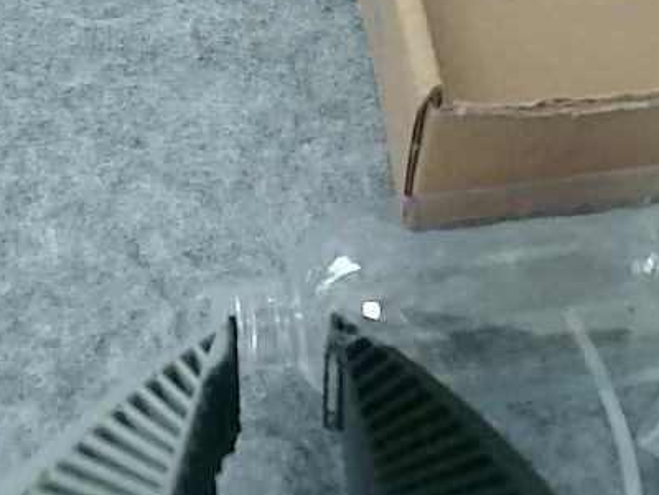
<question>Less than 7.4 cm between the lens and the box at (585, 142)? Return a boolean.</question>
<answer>false</answer>
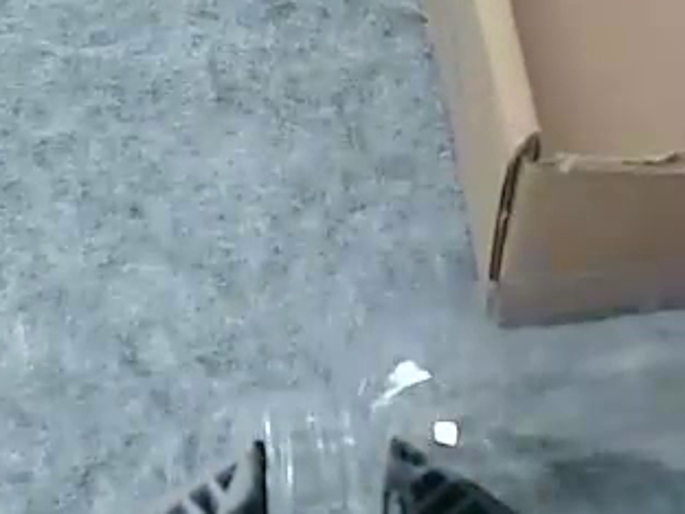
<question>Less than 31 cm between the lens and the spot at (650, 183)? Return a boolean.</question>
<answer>true</answer>
